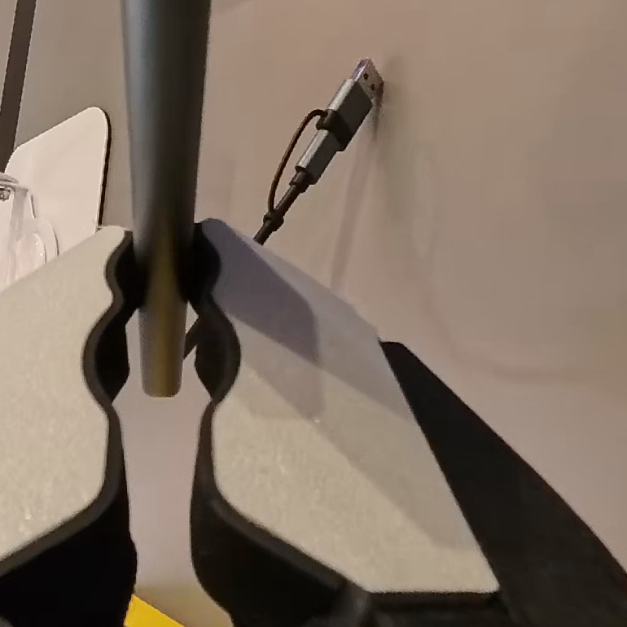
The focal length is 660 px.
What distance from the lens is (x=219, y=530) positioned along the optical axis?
7.0 centimetres

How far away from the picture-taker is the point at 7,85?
541mm

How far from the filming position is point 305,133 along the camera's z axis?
29.0 cm

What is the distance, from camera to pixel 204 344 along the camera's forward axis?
104 millimetres

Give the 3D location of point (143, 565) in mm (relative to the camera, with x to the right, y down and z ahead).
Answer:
(-88, 126, 321)

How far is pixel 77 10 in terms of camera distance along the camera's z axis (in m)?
0.464

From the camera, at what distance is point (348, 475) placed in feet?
0.256

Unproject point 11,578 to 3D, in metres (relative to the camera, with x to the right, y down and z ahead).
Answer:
(-0.030, 0.026, 0.060)

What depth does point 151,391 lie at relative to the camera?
146mm

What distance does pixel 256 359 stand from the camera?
0.300 feet

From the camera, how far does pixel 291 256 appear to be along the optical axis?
286 mm
